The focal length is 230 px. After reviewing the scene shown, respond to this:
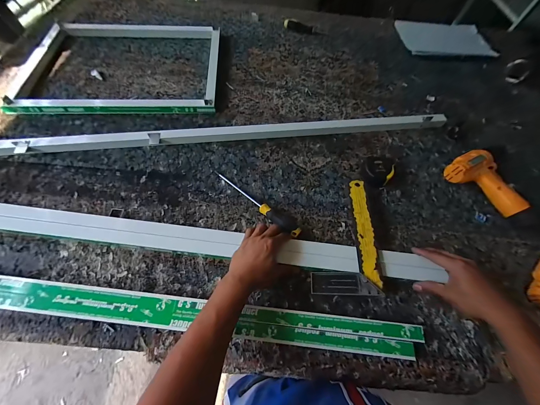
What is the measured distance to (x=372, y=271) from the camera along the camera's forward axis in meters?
0.434

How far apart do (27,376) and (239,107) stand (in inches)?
64.51

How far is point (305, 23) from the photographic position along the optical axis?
0.911m

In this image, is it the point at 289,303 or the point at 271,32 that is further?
the point at 271,32

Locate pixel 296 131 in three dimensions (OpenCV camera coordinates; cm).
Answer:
(7.3, -19.3, 63.7)

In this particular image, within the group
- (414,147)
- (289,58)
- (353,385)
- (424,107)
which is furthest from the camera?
(289,58)

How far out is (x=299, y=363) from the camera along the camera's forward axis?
1.276ft

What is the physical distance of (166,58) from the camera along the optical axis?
768mm

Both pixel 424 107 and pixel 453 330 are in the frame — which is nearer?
pixel 453 330

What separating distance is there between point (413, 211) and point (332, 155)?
23.2 cm

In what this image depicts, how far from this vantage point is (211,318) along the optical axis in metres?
0.322

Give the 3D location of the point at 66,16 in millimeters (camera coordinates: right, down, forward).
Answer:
(-760, -692, 869)

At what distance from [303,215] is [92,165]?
20.31 inches

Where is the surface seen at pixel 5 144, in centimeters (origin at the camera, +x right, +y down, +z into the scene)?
(-60.9, -13.5, 53.7)

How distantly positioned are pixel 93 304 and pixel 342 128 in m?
0.684

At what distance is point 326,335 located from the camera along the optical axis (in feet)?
1.271

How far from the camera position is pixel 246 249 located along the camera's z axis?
40.9 centimetres

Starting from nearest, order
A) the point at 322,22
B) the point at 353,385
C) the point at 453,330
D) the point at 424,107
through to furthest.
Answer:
the point at 353,385, the point at 453,330, the point at 424,107, the point at 322,22

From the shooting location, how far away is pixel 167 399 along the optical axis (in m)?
0.253

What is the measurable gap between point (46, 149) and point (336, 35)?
996mm

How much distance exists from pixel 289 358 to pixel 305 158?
0.432m

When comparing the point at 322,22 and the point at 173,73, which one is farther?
the point at 322,22

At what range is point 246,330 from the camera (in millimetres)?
384
